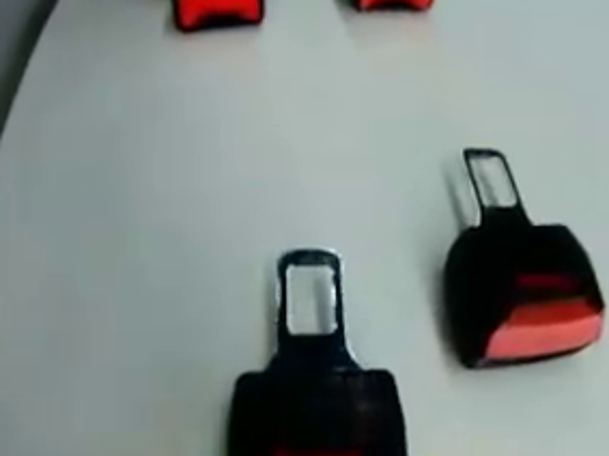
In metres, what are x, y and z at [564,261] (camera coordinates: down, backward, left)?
(0.009, -0.133, -0.086)

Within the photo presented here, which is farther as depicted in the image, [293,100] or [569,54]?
[569,54]

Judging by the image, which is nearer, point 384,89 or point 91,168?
point 91,168

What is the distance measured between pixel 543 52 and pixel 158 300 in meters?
0.254

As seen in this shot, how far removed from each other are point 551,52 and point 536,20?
3.8 cm

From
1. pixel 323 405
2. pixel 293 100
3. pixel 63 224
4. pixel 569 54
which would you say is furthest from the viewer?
pixel 569 54

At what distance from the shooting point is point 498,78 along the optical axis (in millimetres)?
220

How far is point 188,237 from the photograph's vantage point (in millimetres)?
167

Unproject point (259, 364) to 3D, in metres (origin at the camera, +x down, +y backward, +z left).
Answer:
(0.044, -0.143, 0.015)

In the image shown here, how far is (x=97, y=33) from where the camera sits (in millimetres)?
240

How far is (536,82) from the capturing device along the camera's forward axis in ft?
0.725

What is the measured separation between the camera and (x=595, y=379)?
13.9 cm

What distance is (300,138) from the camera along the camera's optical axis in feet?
0.630

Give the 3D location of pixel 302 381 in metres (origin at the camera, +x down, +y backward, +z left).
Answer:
(0.045, -0.127, 0.001)

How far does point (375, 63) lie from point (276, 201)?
9.9cm

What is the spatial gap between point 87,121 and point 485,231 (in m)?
0.183

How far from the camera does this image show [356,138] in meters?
0.193

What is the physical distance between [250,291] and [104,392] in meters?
0.062

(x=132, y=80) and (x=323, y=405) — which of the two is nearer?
(x=323, y=405)

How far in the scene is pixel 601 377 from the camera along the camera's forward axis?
0.457 ft

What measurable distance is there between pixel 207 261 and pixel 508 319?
0.104 metres

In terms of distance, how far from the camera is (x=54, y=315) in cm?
15.0

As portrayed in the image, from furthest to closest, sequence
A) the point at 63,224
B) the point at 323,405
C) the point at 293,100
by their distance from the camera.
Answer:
the point at 293,100 > the point at 63,224 > the point at 323,405
